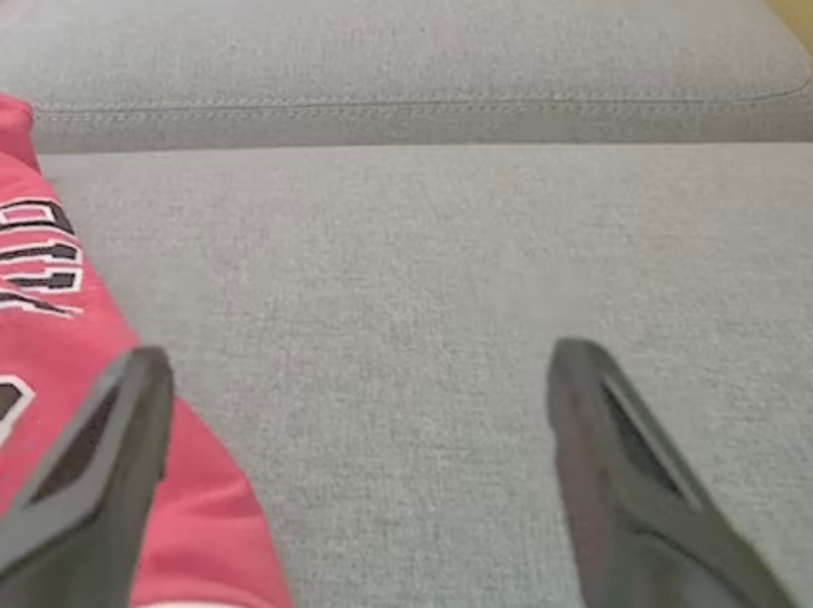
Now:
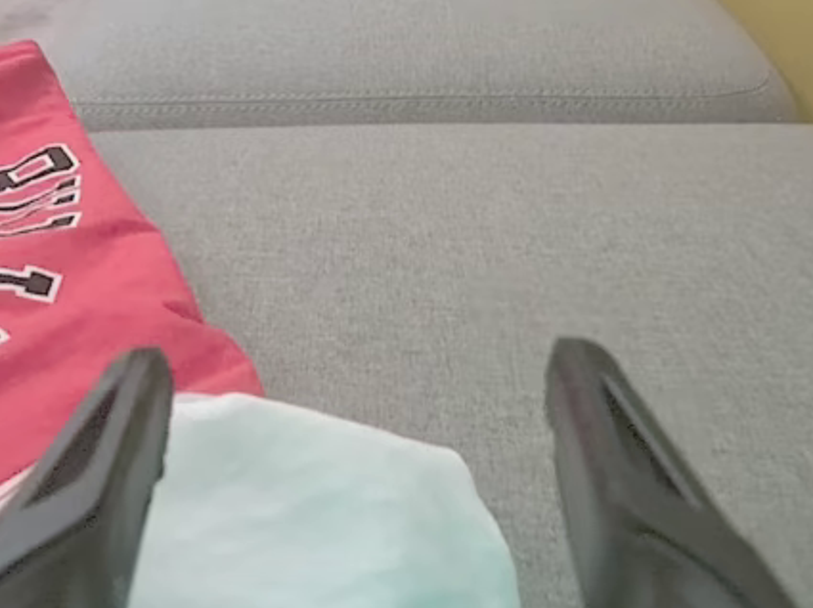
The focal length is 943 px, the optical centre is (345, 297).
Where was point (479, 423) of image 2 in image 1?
out of view
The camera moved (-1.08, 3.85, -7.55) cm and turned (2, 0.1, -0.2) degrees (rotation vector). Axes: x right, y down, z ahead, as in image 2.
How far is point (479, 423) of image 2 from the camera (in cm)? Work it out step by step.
Same point in image 1: out of view, so can't triangulate
Depth: about 25.0 cm
